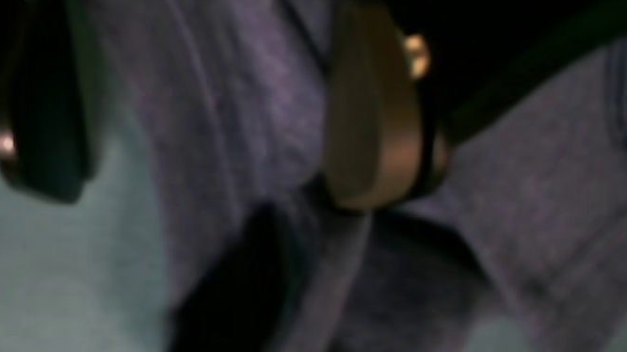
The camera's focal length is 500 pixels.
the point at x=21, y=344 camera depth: 10 centimetres
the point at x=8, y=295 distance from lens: 9 centimetres
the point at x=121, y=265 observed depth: 11 centimetres
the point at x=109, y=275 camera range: 11 centimetres
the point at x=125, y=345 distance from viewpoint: 11 centimetres
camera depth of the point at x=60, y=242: 10 centimetres
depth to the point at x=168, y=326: 11 centimetres
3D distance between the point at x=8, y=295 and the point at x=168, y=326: 3 centimetres
